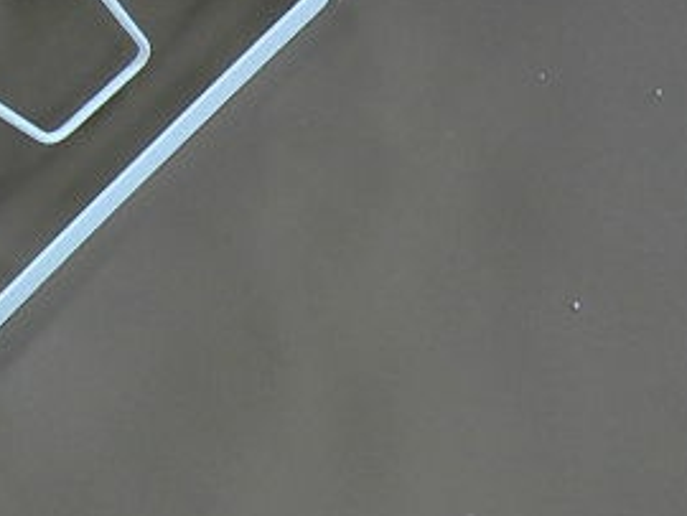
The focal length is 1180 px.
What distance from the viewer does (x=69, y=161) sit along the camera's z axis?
0.40 m

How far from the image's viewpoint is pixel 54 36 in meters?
0.41

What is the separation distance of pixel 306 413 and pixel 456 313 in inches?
2.23

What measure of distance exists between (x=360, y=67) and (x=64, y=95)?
0.09m

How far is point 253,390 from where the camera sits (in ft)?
1.24

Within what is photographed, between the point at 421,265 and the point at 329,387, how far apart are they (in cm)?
4.9

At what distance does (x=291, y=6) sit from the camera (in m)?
0.40

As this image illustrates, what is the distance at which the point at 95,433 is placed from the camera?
0.38 metres

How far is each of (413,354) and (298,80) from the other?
9.8cm

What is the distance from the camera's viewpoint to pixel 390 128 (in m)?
0.39

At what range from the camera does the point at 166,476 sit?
0.37 metres

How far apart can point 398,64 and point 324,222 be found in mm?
58

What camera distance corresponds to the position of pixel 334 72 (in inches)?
15.61

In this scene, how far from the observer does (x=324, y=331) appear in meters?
0.38

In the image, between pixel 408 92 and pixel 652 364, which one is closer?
pixel 652 364

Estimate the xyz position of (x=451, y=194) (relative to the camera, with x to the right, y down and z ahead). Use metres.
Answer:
(0.035, -0.021, 0.385)

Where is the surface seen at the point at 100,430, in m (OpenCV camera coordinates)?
(-0.074, 0.054, 0.378)

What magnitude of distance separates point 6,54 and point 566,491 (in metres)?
0.23

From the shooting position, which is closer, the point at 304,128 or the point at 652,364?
the point at 652,364

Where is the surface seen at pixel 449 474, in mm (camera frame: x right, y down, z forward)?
(32, 67, 365)

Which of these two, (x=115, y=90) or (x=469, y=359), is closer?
(x=469, y=359)
